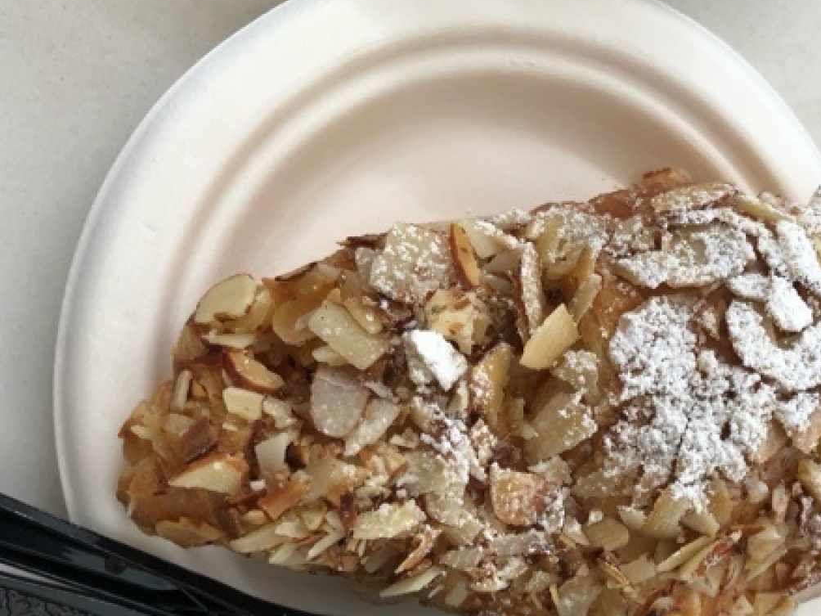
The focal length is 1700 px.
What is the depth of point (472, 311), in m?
0.262
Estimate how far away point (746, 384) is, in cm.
26.7
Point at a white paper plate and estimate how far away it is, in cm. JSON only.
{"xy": [381, 159], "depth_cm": 31.9}
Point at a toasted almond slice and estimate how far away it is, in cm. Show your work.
Location: (531, 289)
Edges: (527, 241), (530, 335)
Size in pixels = sqrt((530 - 527)^2 + (335 - 241)^2) = 94 px
Physical size: about 1.5 cm
Depth = focal length * physical size / size in pixels = 1700 * 1.5 / 94 = 27.1 cm
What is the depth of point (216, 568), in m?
0.299
